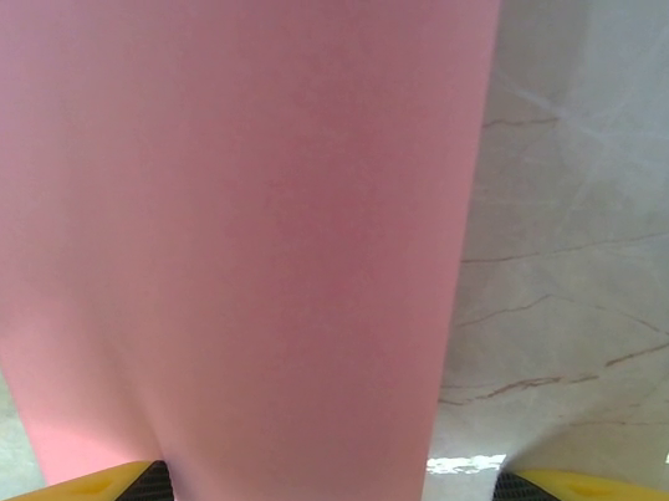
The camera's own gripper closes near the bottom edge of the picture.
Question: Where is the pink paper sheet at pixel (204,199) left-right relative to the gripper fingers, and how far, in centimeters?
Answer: 1.9 cm left

